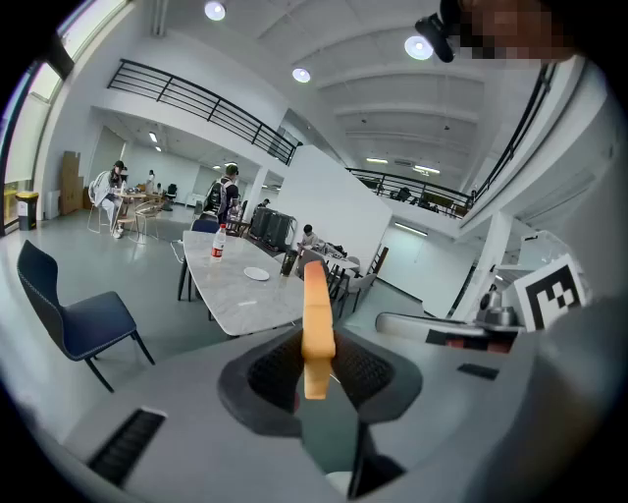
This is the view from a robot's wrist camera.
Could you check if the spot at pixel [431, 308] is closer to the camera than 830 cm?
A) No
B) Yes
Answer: B
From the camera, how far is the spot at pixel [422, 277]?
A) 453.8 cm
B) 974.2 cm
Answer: A
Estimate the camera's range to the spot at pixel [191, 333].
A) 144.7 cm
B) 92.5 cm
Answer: B
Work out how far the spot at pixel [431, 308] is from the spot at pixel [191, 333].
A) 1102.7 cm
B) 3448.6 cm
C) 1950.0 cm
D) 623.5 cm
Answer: D
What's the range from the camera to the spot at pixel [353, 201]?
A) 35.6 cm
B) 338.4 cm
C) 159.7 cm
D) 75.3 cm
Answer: B
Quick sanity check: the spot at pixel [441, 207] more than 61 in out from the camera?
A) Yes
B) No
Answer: A
